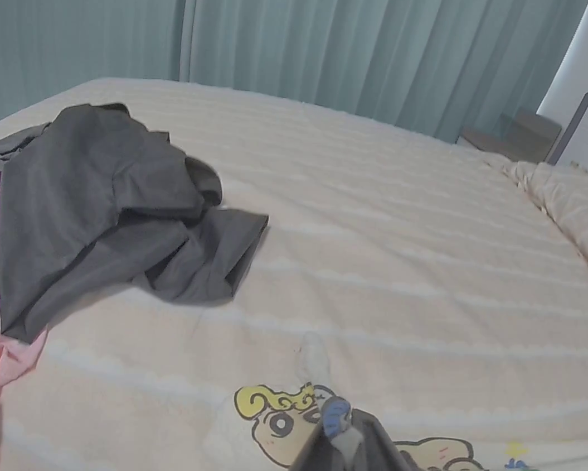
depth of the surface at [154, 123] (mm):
636
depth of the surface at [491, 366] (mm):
234
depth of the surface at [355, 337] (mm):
251
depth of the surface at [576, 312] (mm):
317
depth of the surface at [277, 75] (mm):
1248
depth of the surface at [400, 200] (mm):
498
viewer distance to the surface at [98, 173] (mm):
301
